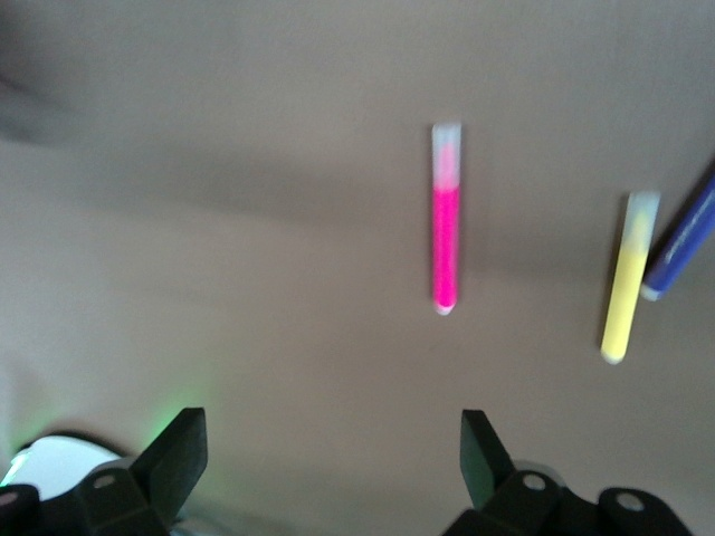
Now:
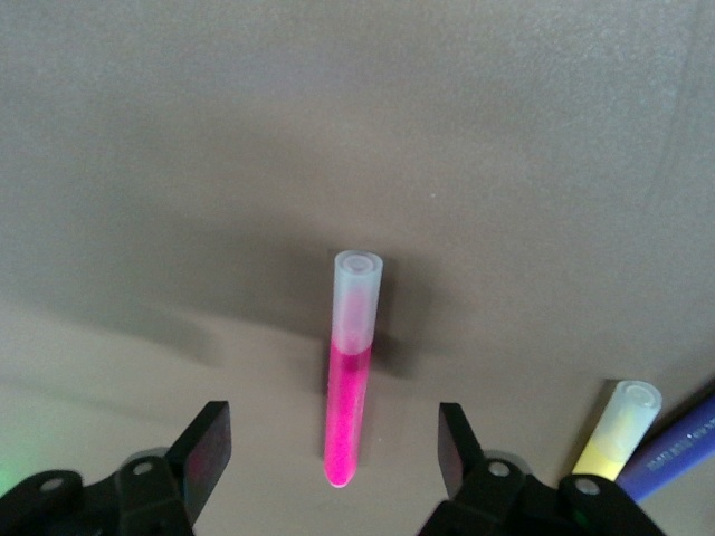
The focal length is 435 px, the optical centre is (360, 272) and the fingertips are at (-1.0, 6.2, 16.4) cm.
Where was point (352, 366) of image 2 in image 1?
[448, 201]
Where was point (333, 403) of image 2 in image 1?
[438, 235]
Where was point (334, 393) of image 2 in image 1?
[438, 227]
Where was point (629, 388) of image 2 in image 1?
[637, 198]
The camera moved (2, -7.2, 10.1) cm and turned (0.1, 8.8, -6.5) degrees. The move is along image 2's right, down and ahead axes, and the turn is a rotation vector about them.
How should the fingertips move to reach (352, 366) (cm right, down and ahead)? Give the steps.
In image 1: (448, 201)
Lens distortion: small
Without the rotation = (448, 201) rotated by (-0.1, -8.8, 6.5) degrees = (387, 210)
Parallax in y = 210 − 366 = -156 px
Pixels from centre = 210 − 272 = -62 px
Depth = (focal length × move down − pixels from centre × move ahead) ÷ parallax = (435 × (-7.2) − (-62) × 10.1) ÷ (-156) = (-3132 − (-626.2)) ÷ (-156) = -2505.8 ÷ (-156) = 16.1 cm
Right of the camera = (x − centre x) × depth ÷ focal length = (352 − 360) × 16.1 ÷ 435 = -0.3 cm
Down from the camera = (y − centre y) × depth ÷ focal length = (366 − 272) × 16.1 ÷ 435 = 3.5 cm
From the fingertips = (right, down, depth) − fingertips = (-0.3, 3.5, 16.1) − (-1.0, 6.2, 16.4) = (0.7, -2.7, -0.3) cm
Is that point where the fingertips would close? no
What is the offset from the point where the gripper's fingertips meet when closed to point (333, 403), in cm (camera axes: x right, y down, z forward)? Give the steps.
In image 1: (438, 235)
Lens distortion: small
Without the rotation = (438, 235) rotated by (-0.1, -8.8, 6.5) degrees = (374, 242)
Parallax in y = 242 − 403 = -161 px
Pixels from centre = 242 − 272 = -30 px
Depth = (focal length × move down − pixels from centre × move ahead) ÷ parallax = (435 × (-7.2) − (-30) × 10.1) ÷ (-161) = (-3132 − (-303)) ÷ (-161) = -2829 ÷ (-161) = 17.6 cm
Right of the camera = (x − centre x) × depth ÷ focal length = (333 − 360) × 17.6 ÷ 435 = -1.1 cm
Down from the camera = (y − centre y) × depth ÷ focal length = (403 − 272) × 17.6 ÷ 435 = 5.3 cm
From the fingertips = (right, down, depth) − fingertips = (-1.1, 5.3, 17.6) − (-1.0, 6.2, 16.4) = (-0.1, -0.9, 1.2) cm
Is that point where the fingertips would close? maybe
